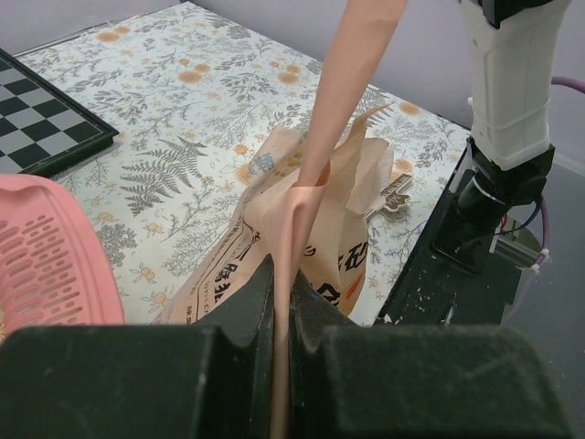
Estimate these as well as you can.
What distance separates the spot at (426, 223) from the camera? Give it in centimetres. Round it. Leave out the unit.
49

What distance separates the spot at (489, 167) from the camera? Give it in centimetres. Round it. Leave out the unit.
41

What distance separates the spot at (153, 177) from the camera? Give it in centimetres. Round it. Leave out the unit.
47

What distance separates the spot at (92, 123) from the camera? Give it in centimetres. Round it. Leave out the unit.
49

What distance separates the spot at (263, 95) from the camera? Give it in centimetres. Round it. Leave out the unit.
63

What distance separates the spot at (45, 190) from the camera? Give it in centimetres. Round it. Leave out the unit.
31

